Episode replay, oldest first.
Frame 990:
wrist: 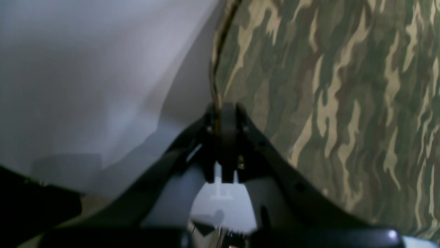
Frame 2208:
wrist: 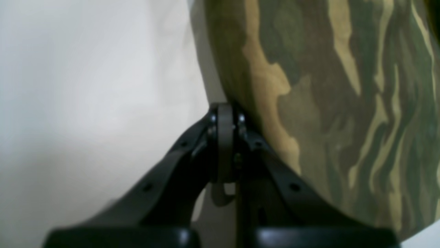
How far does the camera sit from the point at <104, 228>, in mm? 39
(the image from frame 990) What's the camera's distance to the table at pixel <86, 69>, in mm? 156
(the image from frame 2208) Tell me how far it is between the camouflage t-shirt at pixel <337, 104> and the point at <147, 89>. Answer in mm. 146
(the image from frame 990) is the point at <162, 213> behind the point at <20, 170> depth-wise No.
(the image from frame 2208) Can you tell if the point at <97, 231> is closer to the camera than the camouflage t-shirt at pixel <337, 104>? Yes.
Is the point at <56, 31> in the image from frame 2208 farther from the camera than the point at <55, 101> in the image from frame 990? No.
